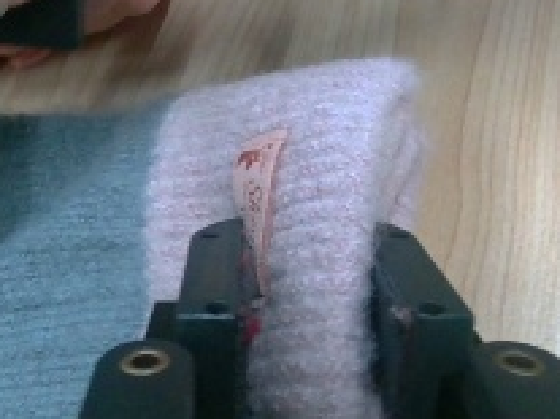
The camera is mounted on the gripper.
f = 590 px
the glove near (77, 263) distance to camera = 129 mm
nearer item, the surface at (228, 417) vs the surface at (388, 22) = the surface at (228, 417)
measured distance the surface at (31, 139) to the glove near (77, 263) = 47 mm
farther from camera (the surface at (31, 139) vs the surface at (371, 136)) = the surface at (31, 139)
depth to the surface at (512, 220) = 128 mm
